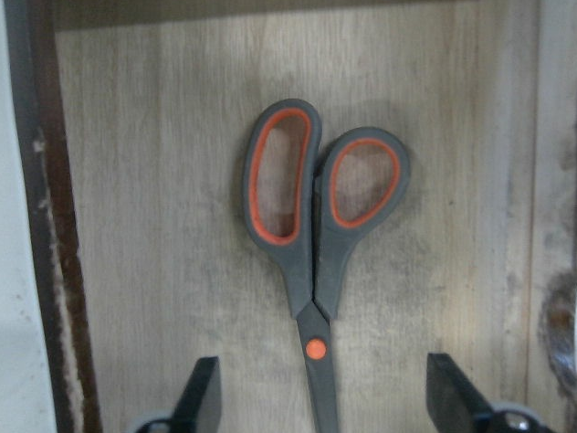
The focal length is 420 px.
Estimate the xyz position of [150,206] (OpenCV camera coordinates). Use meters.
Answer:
(-0.071, -0.005, 0.217)

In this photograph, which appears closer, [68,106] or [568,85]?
[568,85]

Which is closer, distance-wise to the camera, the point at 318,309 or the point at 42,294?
the point at 42,294

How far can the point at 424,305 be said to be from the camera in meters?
0.208

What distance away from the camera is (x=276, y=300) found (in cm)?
21.6

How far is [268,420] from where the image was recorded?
0.222 metres

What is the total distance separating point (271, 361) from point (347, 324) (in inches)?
1.72

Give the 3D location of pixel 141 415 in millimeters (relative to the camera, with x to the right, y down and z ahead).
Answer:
(-80, 107, 228)

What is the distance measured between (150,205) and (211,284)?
0.051 metres

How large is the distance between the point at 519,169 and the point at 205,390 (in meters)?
0.140

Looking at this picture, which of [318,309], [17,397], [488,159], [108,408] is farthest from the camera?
[108,408]

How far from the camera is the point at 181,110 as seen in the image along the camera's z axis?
0.210 metres

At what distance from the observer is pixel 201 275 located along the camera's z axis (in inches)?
8.57

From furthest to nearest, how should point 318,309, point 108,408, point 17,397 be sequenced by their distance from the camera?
1. point 108,408
2. point 318,309
3. point 17,397

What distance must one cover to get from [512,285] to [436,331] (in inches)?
2.09

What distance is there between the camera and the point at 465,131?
0.198 meters

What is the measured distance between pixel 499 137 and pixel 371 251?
0.250ft

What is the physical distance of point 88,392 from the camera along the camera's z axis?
145 mm

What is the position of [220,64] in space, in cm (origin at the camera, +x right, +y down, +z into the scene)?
(-3.3, -7.4, 20.6)

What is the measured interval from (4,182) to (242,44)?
0.402ft

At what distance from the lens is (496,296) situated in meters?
0.176

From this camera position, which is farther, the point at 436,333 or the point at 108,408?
the point at 108,408

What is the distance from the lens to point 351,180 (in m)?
0.206
